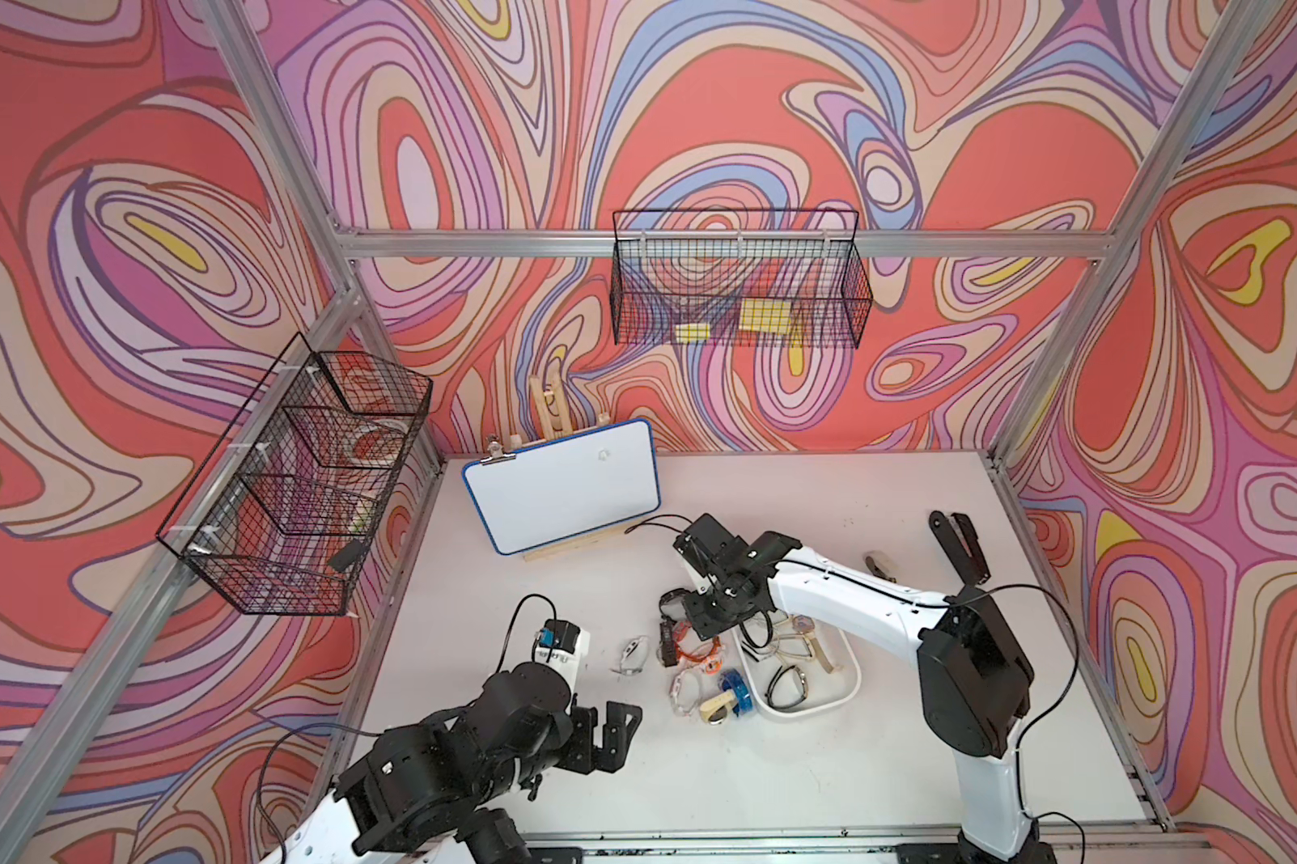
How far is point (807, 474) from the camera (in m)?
1.27
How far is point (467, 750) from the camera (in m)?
0.49
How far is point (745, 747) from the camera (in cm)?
85.9
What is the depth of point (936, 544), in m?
1.09
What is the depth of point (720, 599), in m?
0.75
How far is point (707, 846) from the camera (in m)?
0.78
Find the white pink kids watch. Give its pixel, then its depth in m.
(683, 690), 0.905 m
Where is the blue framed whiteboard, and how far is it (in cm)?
(561, 489), 91.2 cm
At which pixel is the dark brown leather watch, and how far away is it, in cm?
(667, 643), 90.6 cm
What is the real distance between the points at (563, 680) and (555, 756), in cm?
9.3
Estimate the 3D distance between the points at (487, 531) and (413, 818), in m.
0.59
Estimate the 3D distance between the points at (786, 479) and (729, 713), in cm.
55.2
